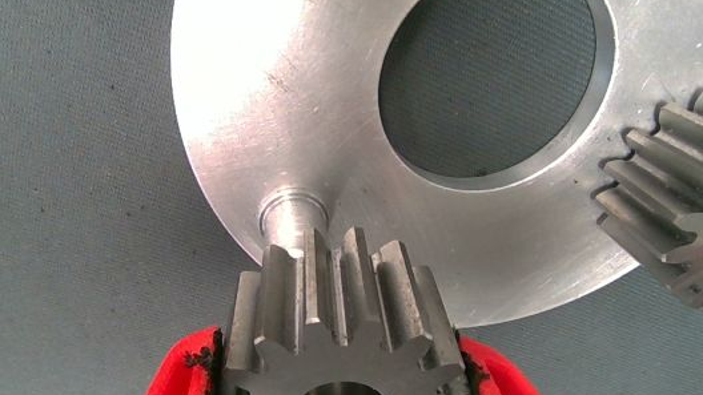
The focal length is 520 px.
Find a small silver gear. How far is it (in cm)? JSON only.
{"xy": [344, 362], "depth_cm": 7.8}
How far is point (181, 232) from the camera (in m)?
0.136
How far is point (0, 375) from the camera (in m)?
0.161
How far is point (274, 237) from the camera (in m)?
0.120
